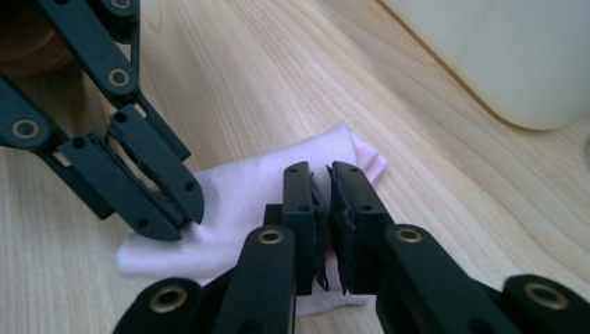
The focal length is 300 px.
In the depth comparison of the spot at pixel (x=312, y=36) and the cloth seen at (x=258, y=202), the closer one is the cloth seen at (x=258, y=202).
